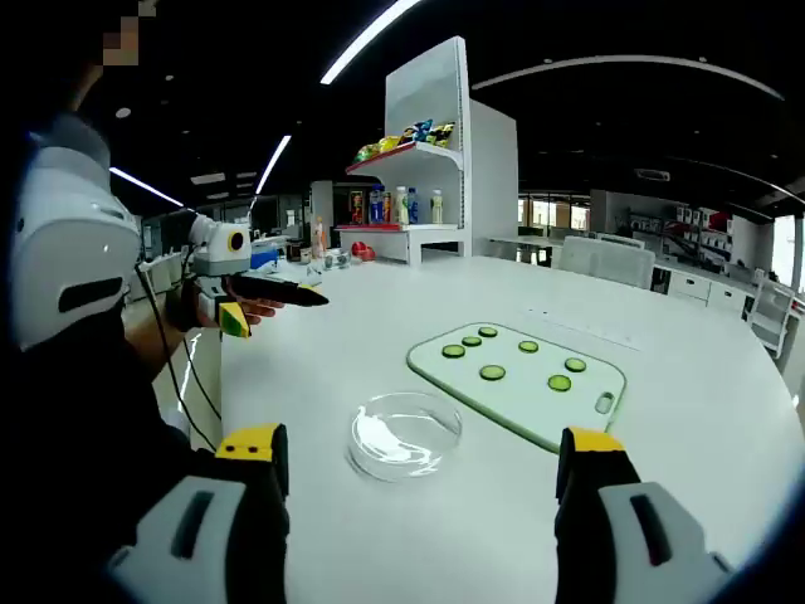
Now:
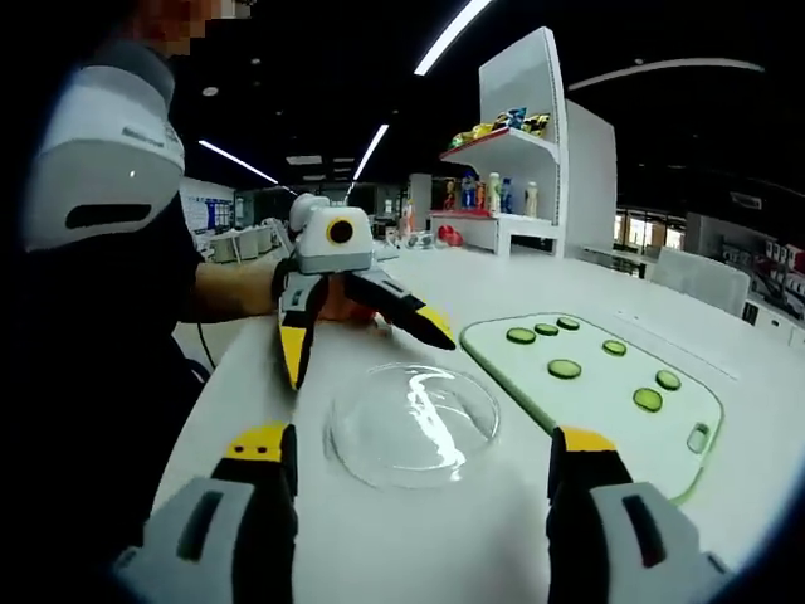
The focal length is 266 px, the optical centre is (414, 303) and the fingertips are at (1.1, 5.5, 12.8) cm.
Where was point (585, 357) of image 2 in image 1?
[506, 360]
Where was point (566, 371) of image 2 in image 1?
[494, 374]
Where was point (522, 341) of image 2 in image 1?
[455, 356]
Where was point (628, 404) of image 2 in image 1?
[544, 389]
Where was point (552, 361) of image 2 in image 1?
[482, 368]
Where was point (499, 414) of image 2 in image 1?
[460, 416]
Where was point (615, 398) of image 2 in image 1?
[534, 387]
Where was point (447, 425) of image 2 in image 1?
[422, 430]
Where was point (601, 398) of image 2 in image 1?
[523, 389]
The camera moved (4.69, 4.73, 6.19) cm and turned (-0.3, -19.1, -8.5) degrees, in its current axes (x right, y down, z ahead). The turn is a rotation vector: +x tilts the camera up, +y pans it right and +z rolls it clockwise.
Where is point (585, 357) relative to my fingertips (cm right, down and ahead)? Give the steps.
In image 1: (506, 360)
Lens distortion: too large to triangulate
Depth ≈ 22.9 cm
Right of the camera ≈ 17.6 cm
Down from the camera ≈ 5.6 cm
From the fingertips = (right, down, depth) - fingertips = (17.6, 5.6, 22.9) - (1.1, 5.5, 12.8) = (16.5, 0.1, 10.1) cm
Would the fingertips close on that exact spot? no
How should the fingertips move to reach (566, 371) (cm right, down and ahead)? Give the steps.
In image 1: (494, 374)
Lens distortion: too large to triangulate
Depth ≈ 20.1 cm
Right of the camera ≈ 13.4 cm
Down from the camera ≈ 6.0 cm
From the fingertips = (right, down, depth) - fingertips = (13.4, 6.0, 20.1) - (1.1, 5.5, 12.8) = (12.3, 0.5, 7.3) cm
Would the fingertips close on that exact spot? no
